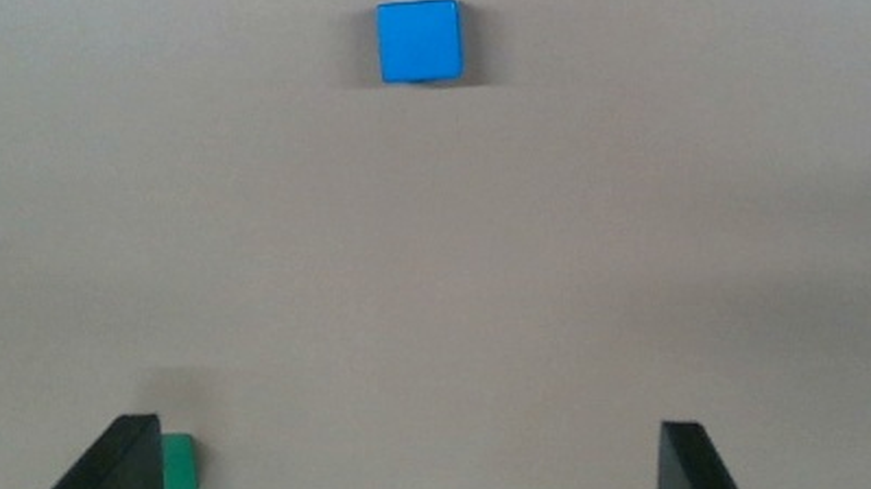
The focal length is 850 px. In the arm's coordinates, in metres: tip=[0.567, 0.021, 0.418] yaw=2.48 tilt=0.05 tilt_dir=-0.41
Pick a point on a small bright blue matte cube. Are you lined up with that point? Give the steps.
Small bright blue matte cube: at (418, 31)
Where the gripper would land: (483, 142)
Offset right in the image ≈ -0.038 m
Offset up in the image ≈ 0.077 m
Image right, in the arm's axes = (cos(yaw), sin(yaw)) = (cos(2.48), sin(2.48)) = (-0.789, 0.614)
Image up, in the arm's axes = (-sin(yaw), cos(yaw)) = (-0.614, -0.789)
Move = offset right × image right + offset up × image up = -0.038 × (-0.789, 0.614) + 0.077 × (-0.614, -0.789) = (-0.017, -0.084) m
New position = tip + move = (0.567, 0.021) + (-0.017, -0.084) = (0.550, -0.063) m
Length of the move = √((-0.017)² + (-0.084)²) = 0.086 m
Lined up (within 0.02 m)? 0.086 ≥ 0.02, so no
